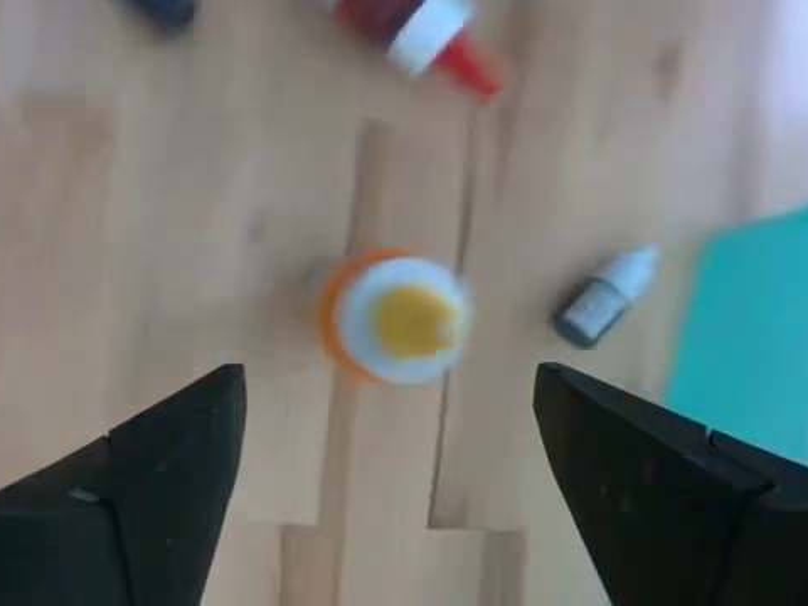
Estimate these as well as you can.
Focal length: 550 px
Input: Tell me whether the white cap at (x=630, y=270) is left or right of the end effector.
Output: right
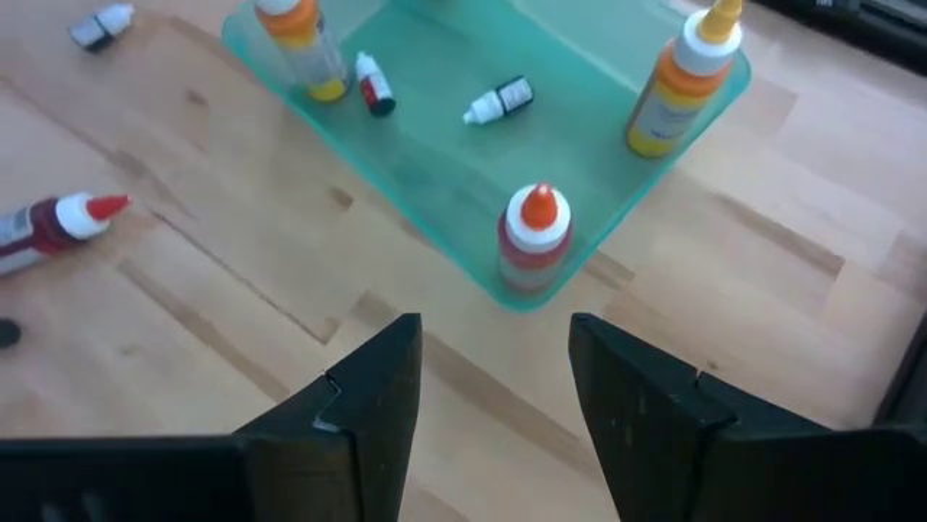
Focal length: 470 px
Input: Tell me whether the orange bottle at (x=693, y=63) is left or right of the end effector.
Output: right
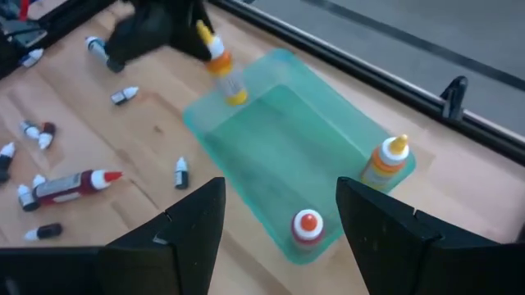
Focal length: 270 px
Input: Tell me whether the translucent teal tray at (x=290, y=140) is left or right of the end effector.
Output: right
